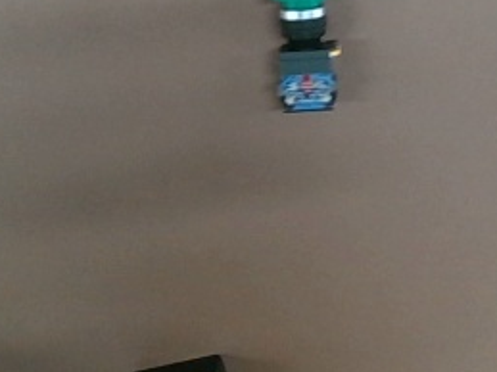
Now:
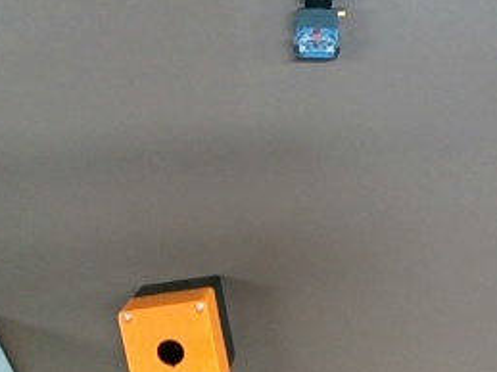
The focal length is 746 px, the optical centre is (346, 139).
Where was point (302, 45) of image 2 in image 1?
[289, 95]
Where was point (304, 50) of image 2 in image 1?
[292, 102]
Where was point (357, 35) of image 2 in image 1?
[356, 70]
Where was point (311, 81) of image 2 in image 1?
[305, 133]
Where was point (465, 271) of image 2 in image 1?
out of view
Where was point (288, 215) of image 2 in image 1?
[293, 283]
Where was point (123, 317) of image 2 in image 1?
out of view
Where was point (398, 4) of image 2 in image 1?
[402, 31]
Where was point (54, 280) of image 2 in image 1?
out of view
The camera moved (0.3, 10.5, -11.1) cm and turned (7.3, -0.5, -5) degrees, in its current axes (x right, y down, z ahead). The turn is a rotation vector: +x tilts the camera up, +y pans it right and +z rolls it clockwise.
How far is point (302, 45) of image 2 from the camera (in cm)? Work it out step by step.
Same point in image 1: (289, 95)
Lens distortion: small
With the camera's turn undone = (289, 95) rotated by (-7.3, 0.5, 5) degrees = (295, 186)
Parallax in y = 186 - 45 = 141 px
Pixels from centre = 186 - 139 = 47 px
Depth = (focal length * move down - pixels from centre * move ahead) / parallax = (746 * 10.5 - 47 * (-11.1)) / 141 = (7833 - (-521.7)) / 141 = 8354.7 / 141 = 59.3 cm
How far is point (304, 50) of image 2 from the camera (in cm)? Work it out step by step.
Same point in image 1: (292, 102)
Lens distortion: small
With the camera's turn undone = (292, 102) rotated by (-7.3, 0.5, 5) degrees = (298, 193)
Parallax in y = 193 - 50 = 143 px
Pixels from centre = 193 - 139 = 54 px
Depth = (focal length * move down - pixels from centre * move ahead) / parallax = (746 * 10.5 - 54 * (-11.1)) / 143 = (7833 - (-599.4)) / 143 = 8432.4 / 143 = 59.0 cm
